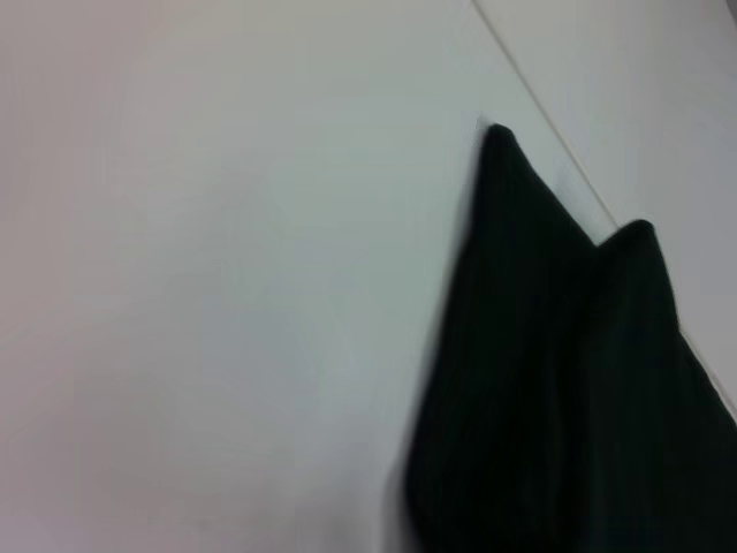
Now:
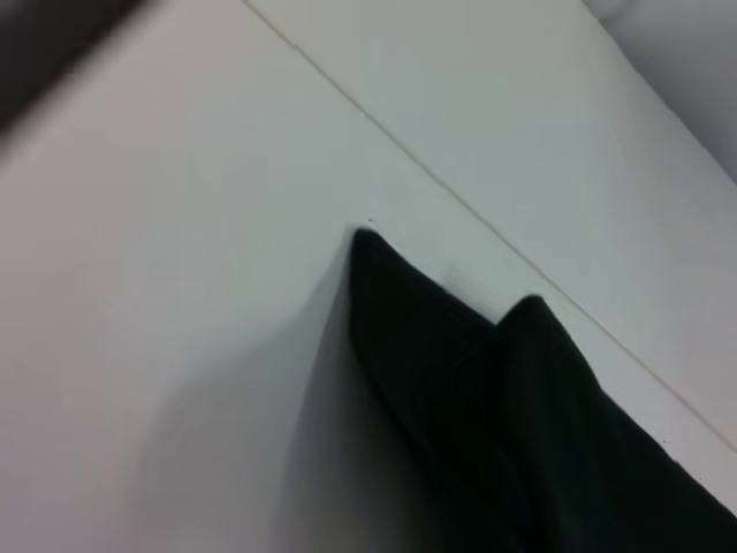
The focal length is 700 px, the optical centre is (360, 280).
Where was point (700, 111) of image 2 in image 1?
out of view
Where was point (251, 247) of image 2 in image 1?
out of view
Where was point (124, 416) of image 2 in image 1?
out of view
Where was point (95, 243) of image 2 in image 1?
out of view
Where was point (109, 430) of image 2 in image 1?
out of view
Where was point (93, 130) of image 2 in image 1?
out of view
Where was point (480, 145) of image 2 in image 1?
out of view
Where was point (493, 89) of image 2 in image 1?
out of view
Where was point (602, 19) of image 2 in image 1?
out of view
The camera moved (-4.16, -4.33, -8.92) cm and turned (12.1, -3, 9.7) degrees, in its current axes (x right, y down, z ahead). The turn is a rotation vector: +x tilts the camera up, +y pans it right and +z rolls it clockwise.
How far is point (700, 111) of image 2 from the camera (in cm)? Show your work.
In image 1: out of view, so can't triangulate
Depth by eye: about 94.7 cm
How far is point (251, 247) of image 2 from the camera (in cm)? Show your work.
In image 1: out of view, so can't triangulate
Depth by eye: about 27.4 cm
